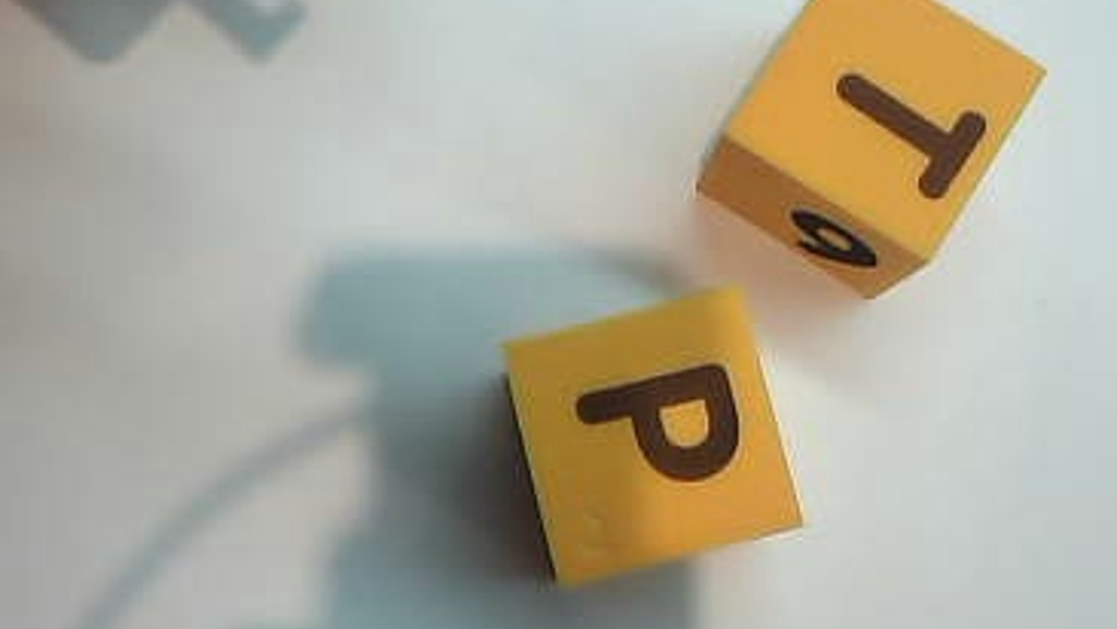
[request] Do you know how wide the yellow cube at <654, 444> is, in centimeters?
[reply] 4.9 centimeters
